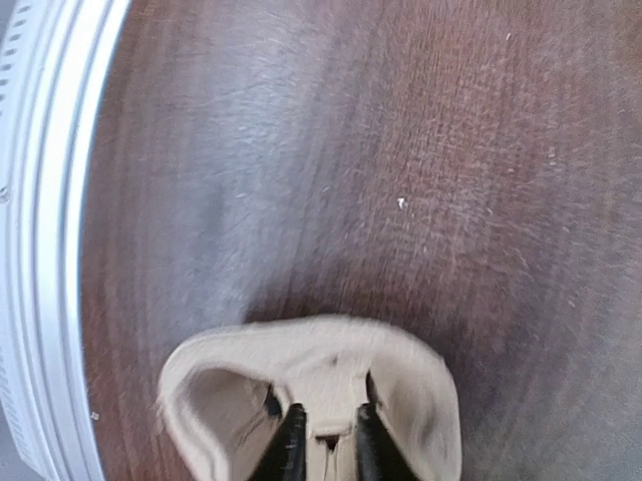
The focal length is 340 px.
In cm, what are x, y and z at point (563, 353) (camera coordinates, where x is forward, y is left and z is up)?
(13.0, -11.4, -5.5)

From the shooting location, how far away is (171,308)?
14.8 cm

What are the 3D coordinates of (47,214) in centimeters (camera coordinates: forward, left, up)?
(15.1, 16.1, 1.3)

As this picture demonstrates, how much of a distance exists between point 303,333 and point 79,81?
0.18 metres

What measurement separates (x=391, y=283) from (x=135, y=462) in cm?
20.8

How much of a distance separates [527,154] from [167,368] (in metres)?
0.19

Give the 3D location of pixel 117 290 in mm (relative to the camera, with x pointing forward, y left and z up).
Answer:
(151, 106, -27)

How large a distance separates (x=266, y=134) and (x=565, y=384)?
18.5 cm

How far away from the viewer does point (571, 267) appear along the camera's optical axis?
0.12 metres

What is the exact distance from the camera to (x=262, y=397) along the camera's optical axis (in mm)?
137

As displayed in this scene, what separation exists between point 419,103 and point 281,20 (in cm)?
6.9

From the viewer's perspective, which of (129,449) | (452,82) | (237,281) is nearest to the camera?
(452,82)

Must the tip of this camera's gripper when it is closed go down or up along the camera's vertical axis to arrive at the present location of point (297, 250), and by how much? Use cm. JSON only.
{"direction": "up", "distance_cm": 5.0}

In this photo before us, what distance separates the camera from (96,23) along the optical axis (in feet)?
0.43

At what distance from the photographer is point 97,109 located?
0.455 ft

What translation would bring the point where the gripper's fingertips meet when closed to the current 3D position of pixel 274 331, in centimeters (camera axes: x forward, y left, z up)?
(4.7, 2.3, 1.5)

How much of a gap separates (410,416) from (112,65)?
8.52 inches

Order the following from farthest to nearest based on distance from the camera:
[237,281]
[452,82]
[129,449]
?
[129,449] > [237,281] > [452,82]

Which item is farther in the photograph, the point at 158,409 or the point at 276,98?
the point at 158,409

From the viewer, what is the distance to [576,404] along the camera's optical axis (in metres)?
0.13

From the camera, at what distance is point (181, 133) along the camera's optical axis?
0.14 m

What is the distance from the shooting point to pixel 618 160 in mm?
115

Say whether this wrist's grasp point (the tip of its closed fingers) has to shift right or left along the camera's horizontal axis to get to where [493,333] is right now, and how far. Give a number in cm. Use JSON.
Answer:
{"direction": "right", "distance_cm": 7.1}

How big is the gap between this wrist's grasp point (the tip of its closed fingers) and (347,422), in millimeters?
53

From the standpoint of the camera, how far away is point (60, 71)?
138 millimetres

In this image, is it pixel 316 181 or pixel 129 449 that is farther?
pixel 129 449

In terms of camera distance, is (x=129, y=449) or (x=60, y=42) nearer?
(x=60, y=42)
